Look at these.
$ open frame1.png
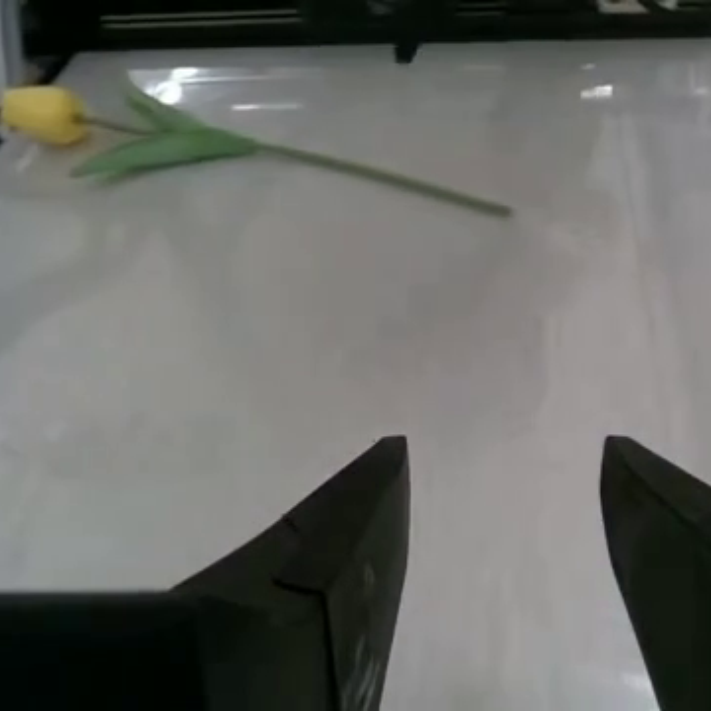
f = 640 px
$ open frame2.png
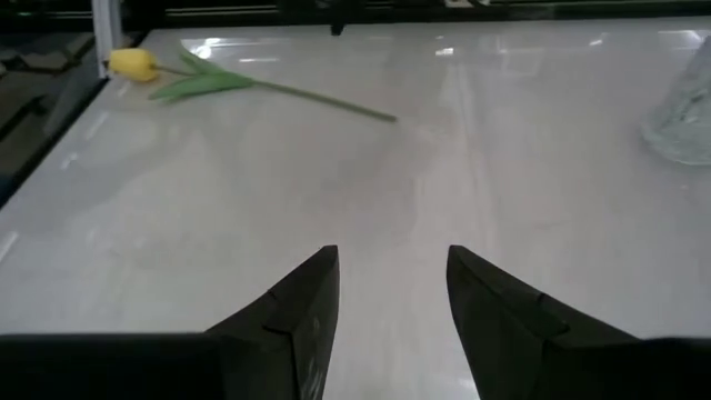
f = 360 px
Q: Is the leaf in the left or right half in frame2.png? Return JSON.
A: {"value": "left"}
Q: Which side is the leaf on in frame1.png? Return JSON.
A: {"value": "left"}
